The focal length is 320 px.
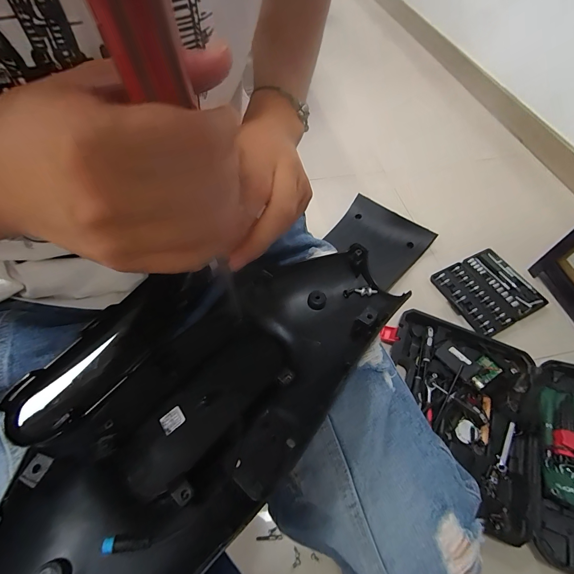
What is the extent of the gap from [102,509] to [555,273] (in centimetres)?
119.0

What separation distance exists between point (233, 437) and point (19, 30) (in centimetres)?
27.1

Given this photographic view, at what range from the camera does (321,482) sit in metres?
0.245

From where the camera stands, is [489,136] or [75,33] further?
[489,136]

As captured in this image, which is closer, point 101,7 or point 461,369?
point 101,7

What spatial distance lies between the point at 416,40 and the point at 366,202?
1.619 m

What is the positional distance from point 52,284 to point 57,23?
20.7 cm

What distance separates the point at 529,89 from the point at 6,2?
1.755 meters

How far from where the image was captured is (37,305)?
0.952ft

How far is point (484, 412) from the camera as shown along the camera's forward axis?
715mm

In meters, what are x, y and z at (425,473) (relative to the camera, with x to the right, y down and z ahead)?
(0.103, 0.139, 0.235)

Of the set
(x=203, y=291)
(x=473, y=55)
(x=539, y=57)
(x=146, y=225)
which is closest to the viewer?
(x=146, y=225)

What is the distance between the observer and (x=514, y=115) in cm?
145.8

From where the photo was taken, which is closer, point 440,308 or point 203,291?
point 203,291

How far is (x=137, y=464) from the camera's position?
0.243 m

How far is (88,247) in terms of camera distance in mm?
140

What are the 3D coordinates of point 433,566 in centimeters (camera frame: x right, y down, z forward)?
(9.8, 18.8, 21.3)

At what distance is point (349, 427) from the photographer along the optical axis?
0.816 ft

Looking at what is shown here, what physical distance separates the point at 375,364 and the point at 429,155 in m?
1.941

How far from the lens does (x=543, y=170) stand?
1316mm

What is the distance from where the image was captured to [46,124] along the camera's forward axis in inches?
4.33

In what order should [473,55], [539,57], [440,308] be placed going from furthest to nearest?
1. [473,55]
2. [539,57]
3. [440,308]

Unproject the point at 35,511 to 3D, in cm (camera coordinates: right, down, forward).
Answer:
(-16.2, 14.4, 20.4)
